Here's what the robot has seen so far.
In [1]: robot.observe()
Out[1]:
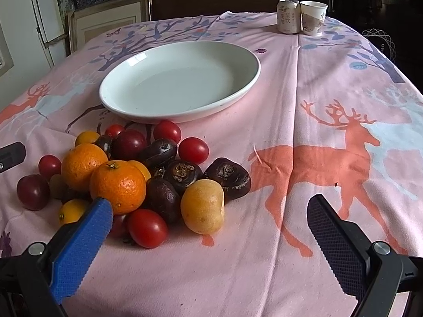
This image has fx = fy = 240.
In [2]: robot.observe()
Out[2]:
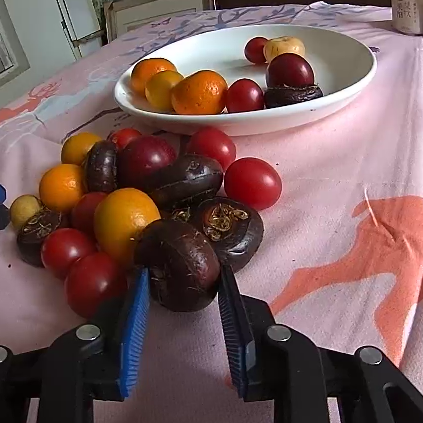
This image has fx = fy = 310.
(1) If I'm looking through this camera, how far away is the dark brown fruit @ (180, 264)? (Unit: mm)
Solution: 111
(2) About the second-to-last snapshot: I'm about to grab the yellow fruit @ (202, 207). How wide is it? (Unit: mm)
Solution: 33
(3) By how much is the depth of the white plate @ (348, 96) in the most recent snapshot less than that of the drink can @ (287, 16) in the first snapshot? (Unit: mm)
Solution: 370
